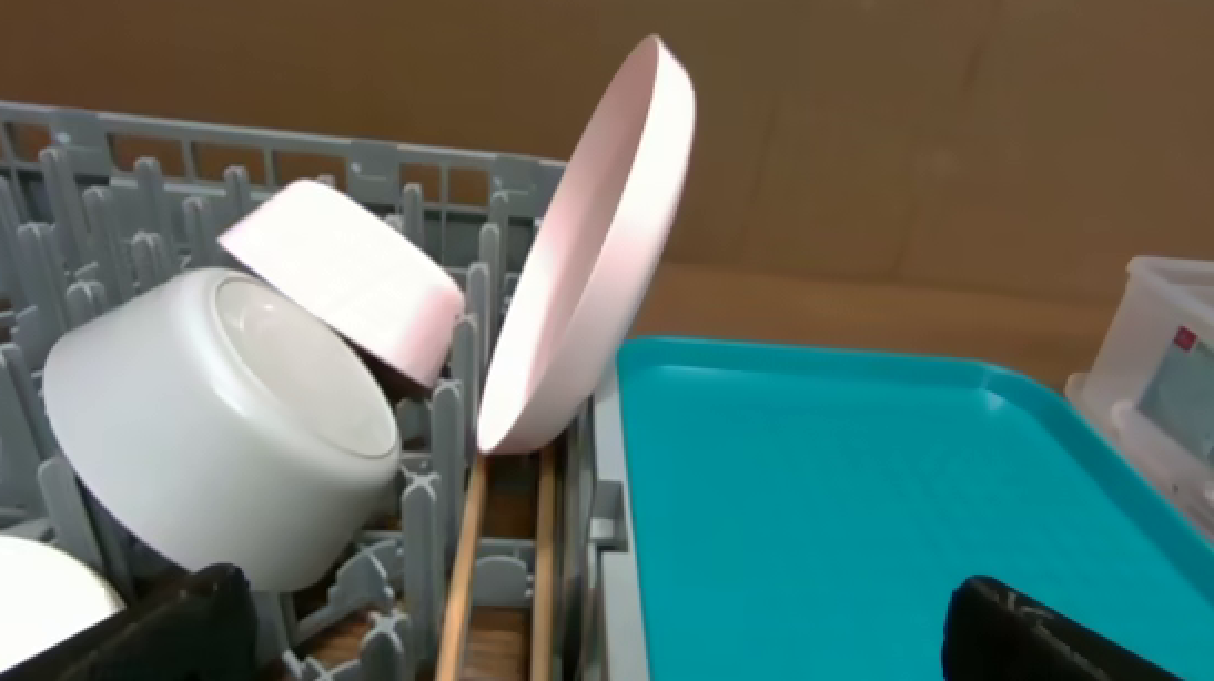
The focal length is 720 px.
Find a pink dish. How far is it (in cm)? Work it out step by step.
Location: (540, 395)
Edge pixels: (512, 454), (674, 60)
Size in the image = √((674 − 512)² + (454 − 60)²) = 426 px
Physical size ≈ 15.1 cm
Distance = focal length × physical size / size in the image = 720 × 15.1 / 426 = 25.5 cm
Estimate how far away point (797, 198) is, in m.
0.59
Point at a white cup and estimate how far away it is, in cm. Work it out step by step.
Location: (225, 415)
Edge pixels: (100, 317), (352, 535)
Size in the image = √((352 − 100)² + (535 − 317)²) = 333 px
Physical size ≈ 10.2 cm
Distance = focal length × physical size / size in the image = 720 × 10.2 / 333 = 22.1 cm
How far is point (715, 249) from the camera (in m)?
0.62
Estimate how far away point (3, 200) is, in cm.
40.6
